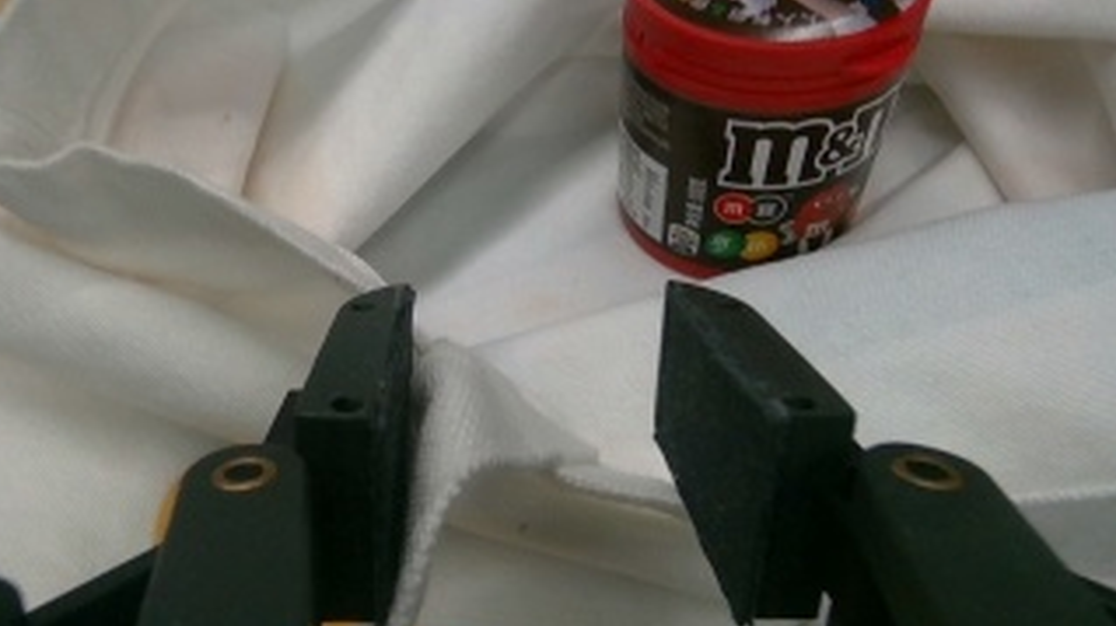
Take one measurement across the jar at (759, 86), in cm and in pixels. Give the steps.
Physical size ≈ 5.6 cm
Endpoints: (625, 82), (894, 92)
Size in pixels = sqrt((894 - 625)^2 + (92 - 82)^2) = 269 px
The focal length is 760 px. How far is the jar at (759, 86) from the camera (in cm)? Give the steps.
Depth = focal length * physical size / size in pixels = 760 * 5.6 / 269 = 15.8 cm
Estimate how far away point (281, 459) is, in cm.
7.2
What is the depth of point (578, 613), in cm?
13.6
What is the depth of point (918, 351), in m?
0.135
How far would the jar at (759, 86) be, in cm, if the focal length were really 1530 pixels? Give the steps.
Depth = focal length * physical size / size in pixels = 1530 * 5.6 / 269 = 31.9 cm
